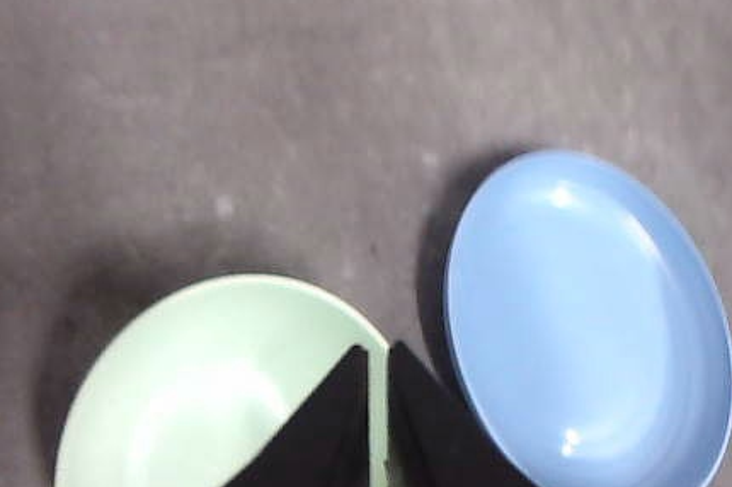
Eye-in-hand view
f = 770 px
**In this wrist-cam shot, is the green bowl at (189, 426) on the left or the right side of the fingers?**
left

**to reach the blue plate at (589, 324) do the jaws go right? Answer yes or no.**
yes

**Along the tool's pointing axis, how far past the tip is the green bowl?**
16.1 centimeters

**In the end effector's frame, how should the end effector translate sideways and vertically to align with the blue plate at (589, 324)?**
11.7 centimeters right / 15.7 centimeters down

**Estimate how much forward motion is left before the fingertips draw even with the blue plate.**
27.6 centimeters

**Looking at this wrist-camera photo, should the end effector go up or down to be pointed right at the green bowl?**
down

